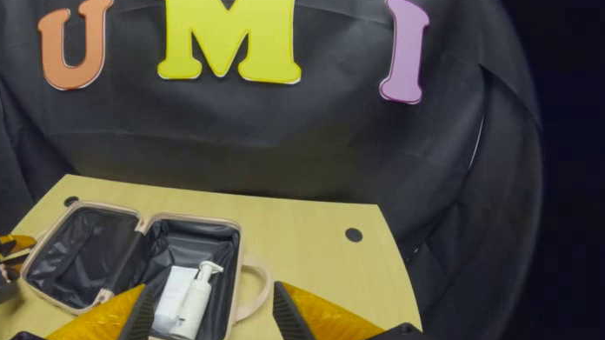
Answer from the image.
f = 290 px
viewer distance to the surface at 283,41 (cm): 66.5
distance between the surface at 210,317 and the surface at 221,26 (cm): 75.8
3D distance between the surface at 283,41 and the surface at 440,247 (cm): 105.3
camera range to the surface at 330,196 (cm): 90.7
